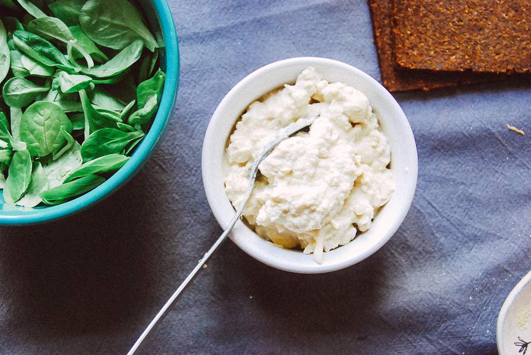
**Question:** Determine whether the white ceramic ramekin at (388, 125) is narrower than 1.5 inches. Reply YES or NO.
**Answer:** NO

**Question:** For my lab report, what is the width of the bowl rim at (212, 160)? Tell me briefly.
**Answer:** Maybe 3.7 inches.

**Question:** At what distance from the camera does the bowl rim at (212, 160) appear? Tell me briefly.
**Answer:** Roughly 13.2 inches.

